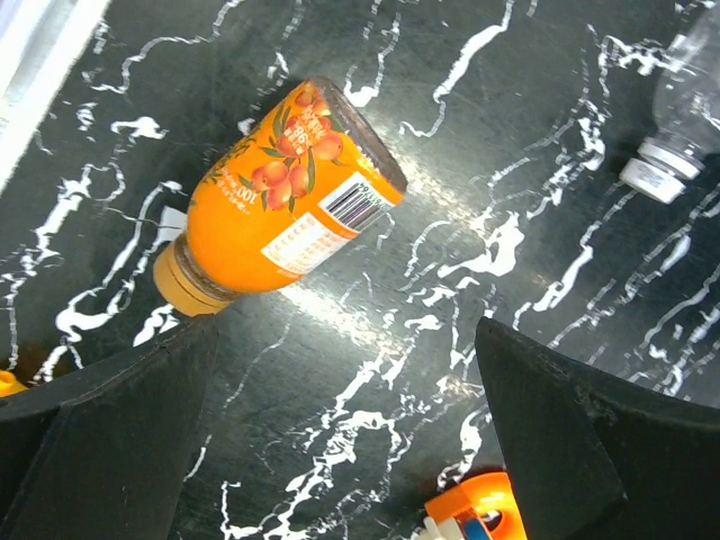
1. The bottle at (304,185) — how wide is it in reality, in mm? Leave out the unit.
58
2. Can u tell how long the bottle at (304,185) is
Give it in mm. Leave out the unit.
119
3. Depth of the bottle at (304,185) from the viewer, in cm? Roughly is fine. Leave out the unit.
16
